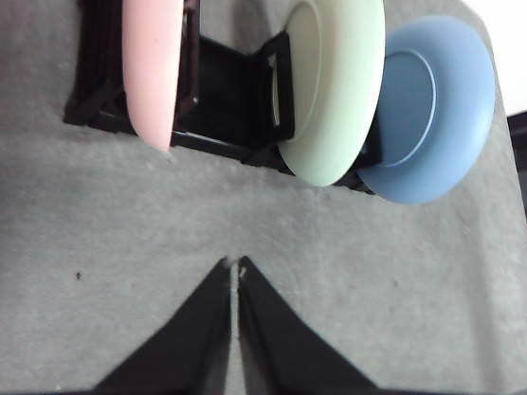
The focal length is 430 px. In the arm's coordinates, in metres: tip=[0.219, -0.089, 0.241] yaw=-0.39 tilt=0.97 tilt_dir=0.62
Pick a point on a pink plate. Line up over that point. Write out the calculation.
Pink plate: at (153, 35)
Where the gripper would land: (30, 322)
Gap right in the image ≈ -0.004 m
Gap up in the image ≈ 0.126 m
Image right, in the arm's axes = (cos(yaw), sin(yaw)) = (cos(-0.39), sin(-0.39)) = (0.925, -0.380)
Image up, in the arm's axes = (-sin(yaw), cos(yaw)) = (0.380, 0.925)
Move = gap right × image right + gap up × image up = -0.004 × (0.925, -0.380) + 0.126 × (0.380, 0.925) = (0.044, 0.118) m
New position = tip + move = (0.219, -0.089) + (0.044, 0.118) = (0.263, 0.029) m
Length of the move = √(0.044² + 0.118²) = 0.126 m
Lined up already (within 0.02 m)? 0.126 ≥ 0.02, so no
